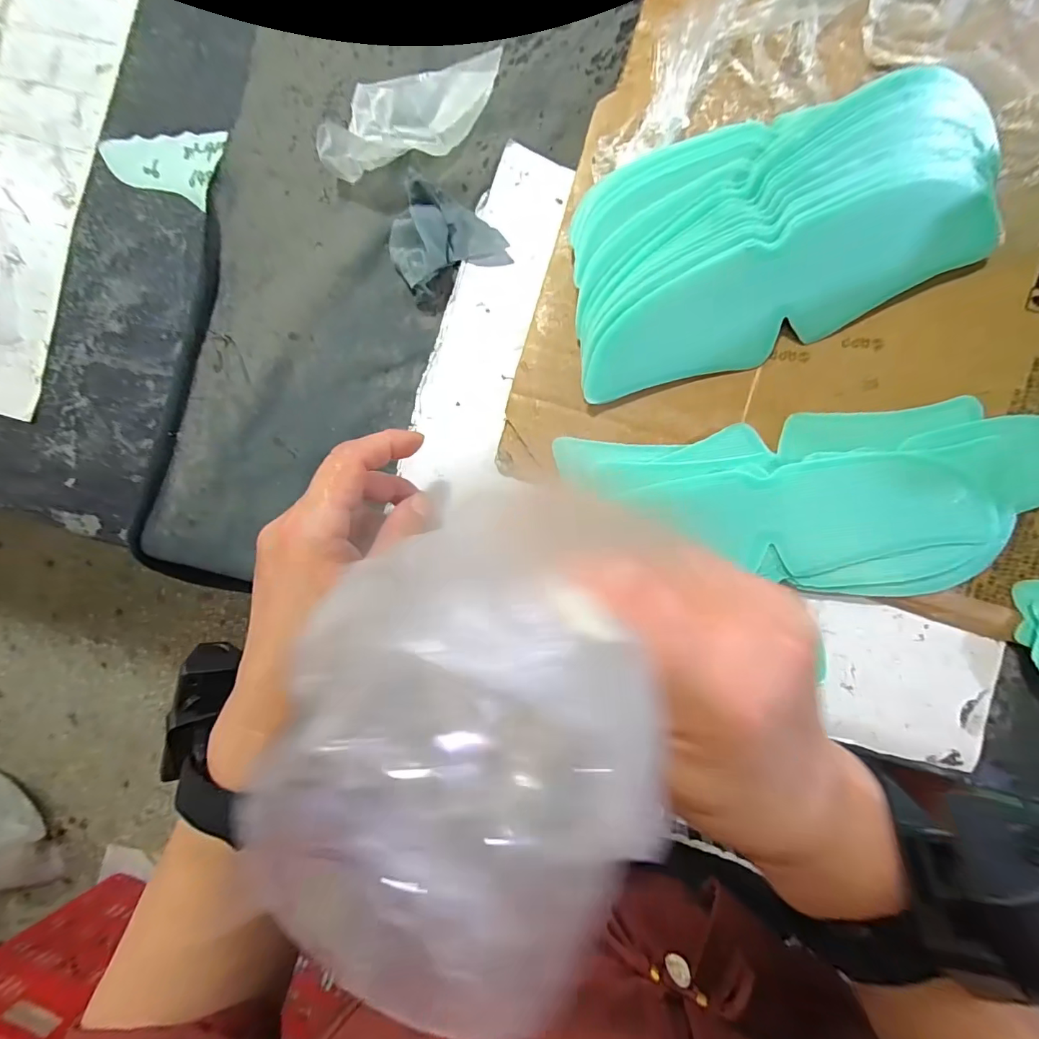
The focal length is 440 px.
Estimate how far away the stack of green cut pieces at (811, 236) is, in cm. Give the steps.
Endpoints: (578, 299), (1000, 165)
Physical size ≈ 24.7 cm
Apparent size = √((1000 - 578)² + (299 - 165)²) = 443 px
Distance = focal length × physical size / apparent size = 440 × 24.7 / 443 = 24.5 cm
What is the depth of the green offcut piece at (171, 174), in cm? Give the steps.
Endpoints: (97, 150), (224, 150)
Physical size ≈ 8.3 cm
Apparent size = 224 - 97 = 127 px
Distance = focal length × physical size / apparent size = 440 × 8.3 / 127 = 28.8 cm
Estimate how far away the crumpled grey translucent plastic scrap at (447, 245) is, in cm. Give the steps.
Endpoints: (411, 172), (433, 312)
Physical size ≈ 8.9 cm
Apparent size = √((433 - 411)² + (312 - 172)²) = 142 px
Distance = focal length × physical size / apparent size = 440 × 8.9 / 142 = 27.6 cm
